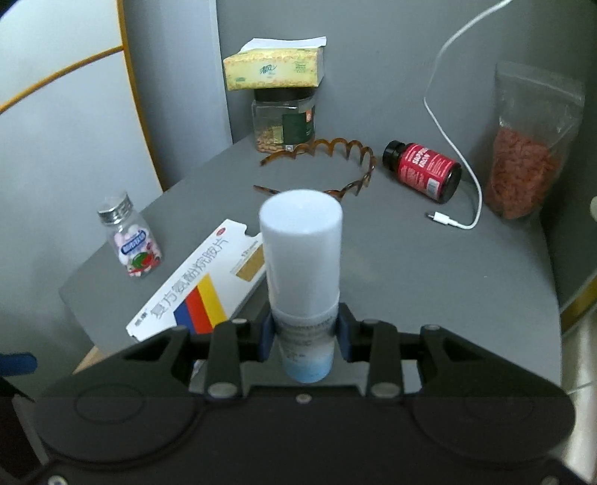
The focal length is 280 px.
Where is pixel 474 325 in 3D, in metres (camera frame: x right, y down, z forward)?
(0.152, 0.070, 0.209)

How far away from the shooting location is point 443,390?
52 millimetres

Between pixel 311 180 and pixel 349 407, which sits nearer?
pixel 349 407

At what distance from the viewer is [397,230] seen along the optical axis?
29.5cm

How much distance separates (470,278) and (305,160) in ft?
0.92

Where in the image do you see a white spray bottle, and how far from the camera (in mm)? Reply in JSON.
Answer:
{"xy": [302, 261], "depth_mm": 89}

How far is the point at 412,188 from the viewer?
35.1 centimetres

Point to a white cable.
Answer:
(479,199)

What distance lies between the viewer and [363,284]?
0.25m

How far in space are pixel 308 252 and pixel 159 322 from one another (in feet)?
0.61

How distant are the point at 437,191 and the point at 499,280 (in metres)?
0.13

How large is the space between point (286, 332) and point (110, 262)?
27.1 centimetres

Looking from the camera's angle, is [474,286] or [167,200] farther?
[167,200]

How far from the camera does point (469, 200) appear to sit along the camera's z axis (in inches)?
13.07

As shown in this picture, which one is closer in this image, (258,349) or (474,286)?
(258,349)

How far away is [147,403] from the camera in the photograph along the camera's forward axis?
0.05m

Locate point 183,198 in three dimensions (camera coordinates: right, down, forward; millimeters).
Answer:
(-164, -65, 346)

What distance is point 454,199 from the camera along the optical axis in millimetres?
333

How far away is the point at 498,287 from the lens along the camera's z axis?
0.23m
